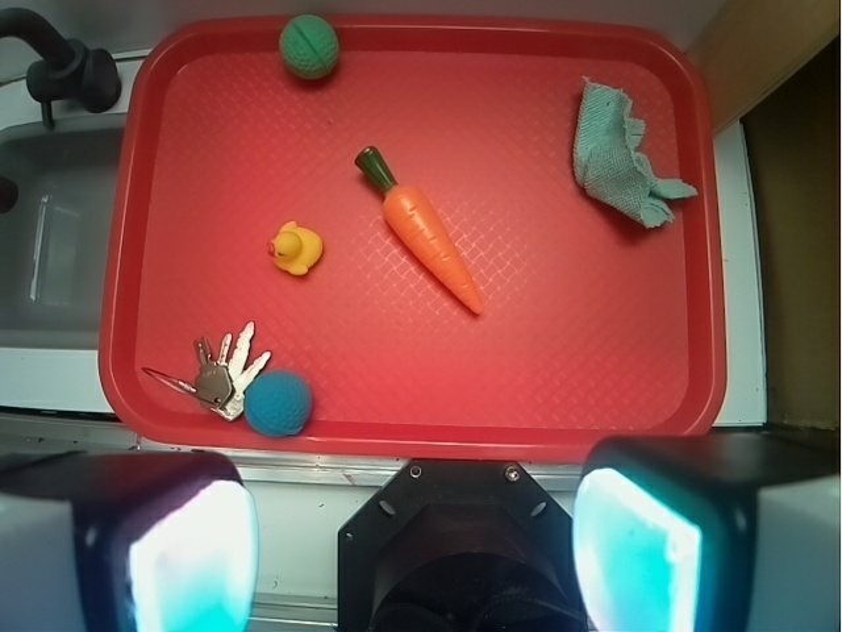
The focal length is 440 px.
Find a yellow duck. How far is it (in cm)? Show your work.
Position in the image: (296, 246)
Opposite edges: (279, 268), (310, 230)
Span in the image = sqrt((310 - 279)**2 + (268 - 230)**2) = 49 px
True span ~ 3.2 cm
Depth = focal length * true span / span in the image = 440 * 3.2 / 49 = 28.7 cm
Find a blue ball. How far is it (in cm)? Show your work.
Position in the image: (279, 398)
Opposite edges: (245, 403), (311, 403)
Span in the image = 311 - 245 = 66 px
True span ~ 3.9 cm
Depth = focal length * true span / span in the image = 440 * 3.9 / 66 = 26.0 cm
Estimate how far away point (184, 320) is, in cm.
29.6
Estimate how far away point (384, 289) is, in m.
0.29
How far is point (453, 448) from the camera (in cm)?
26.8
